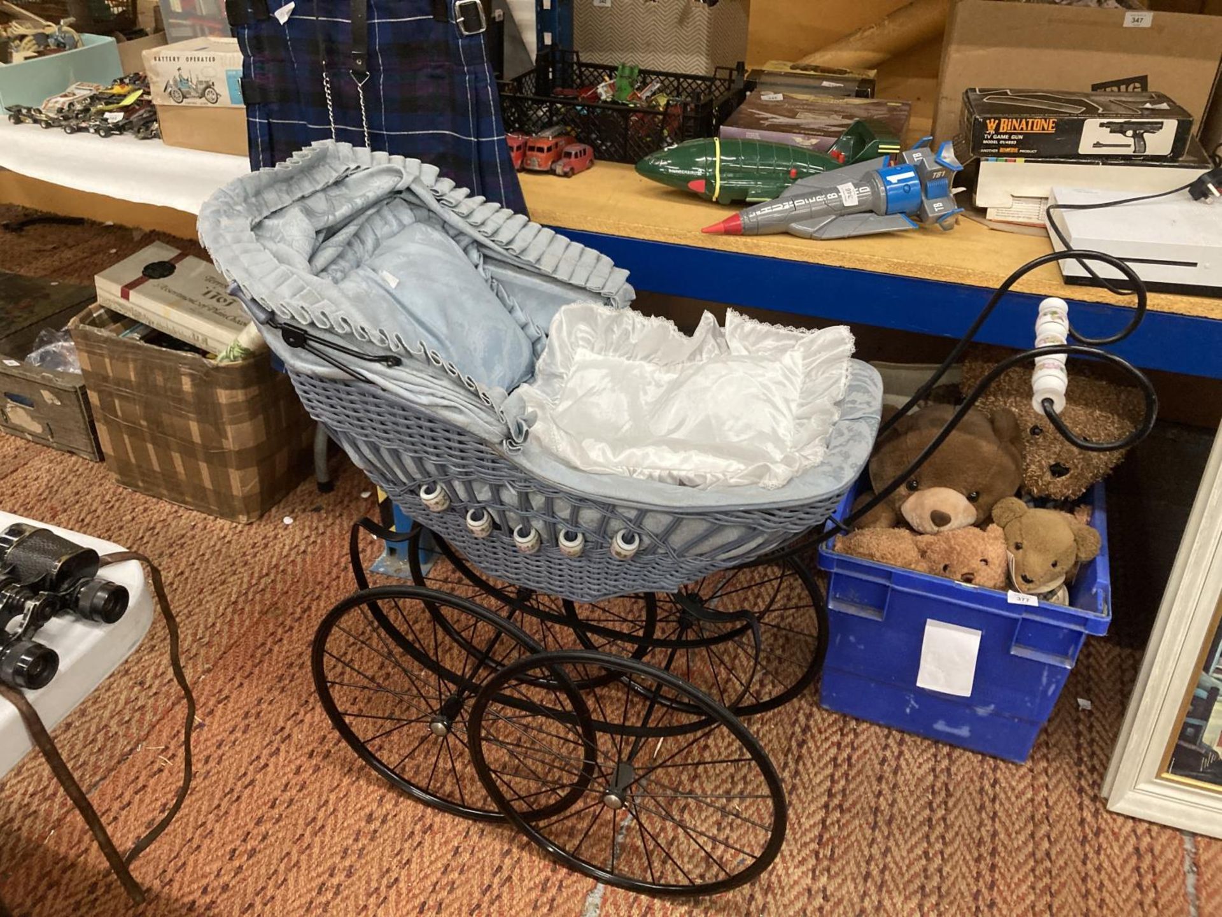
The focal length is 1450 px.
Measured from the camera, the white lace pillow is 1.78 metres away.
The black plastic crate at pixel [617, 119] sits 2.23 metres from the camera.
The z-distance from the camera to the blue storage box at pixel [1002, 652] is 1.87 metres.
